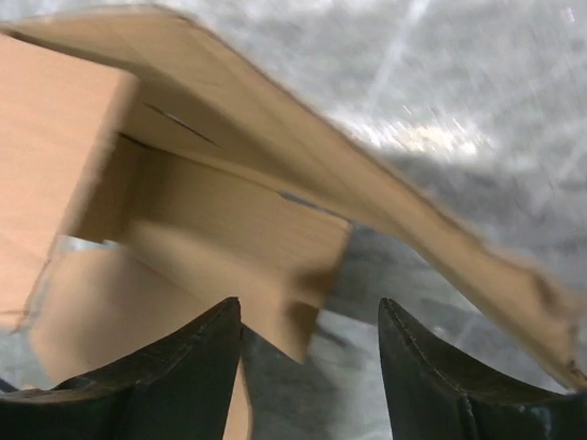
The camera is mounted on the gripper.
Can you see if the box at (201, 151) is left of the fingertips? Answer yes or no.
=> Yes
fingertips to the box, forward component along the tool axis only? Give it in centimeters.
=> Close to 7.4 centimeters.
